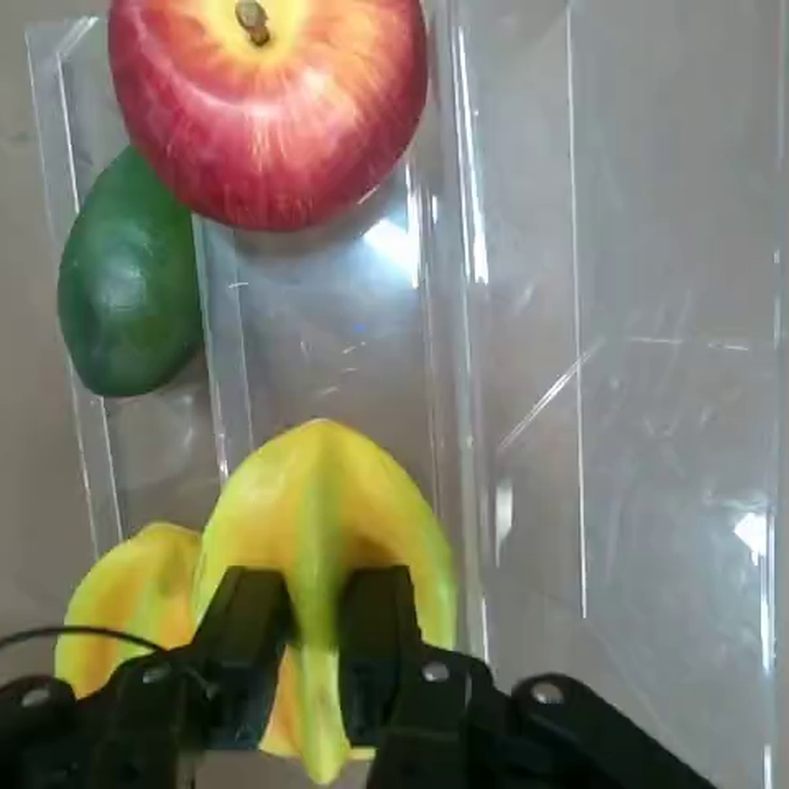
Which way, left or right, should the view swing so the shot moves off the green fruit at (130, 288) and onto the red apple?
Right
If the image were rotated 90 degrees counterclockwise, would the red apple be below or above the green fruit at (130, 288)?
Above
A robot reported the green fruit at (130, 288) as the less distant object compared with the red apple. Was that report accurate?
No
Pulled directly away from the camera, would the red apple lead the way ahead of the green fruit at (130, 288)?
No
